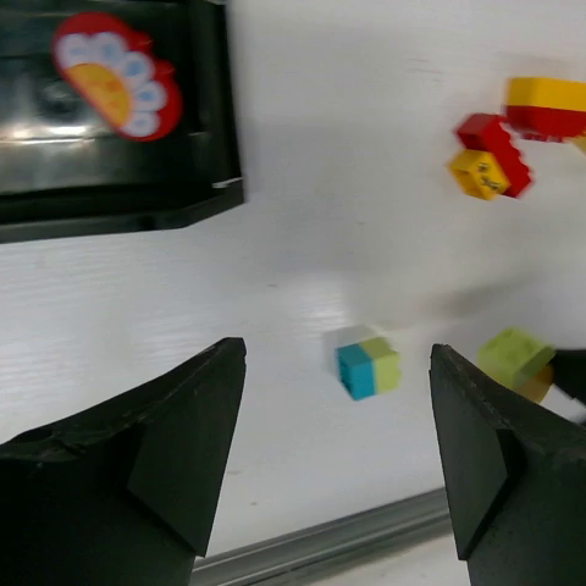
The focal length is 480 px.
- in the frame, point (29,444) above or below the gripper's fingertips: below
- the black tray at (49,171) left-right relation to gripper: left
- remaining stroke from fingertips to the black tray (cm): 14.0
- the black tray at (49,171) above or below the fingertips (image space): above
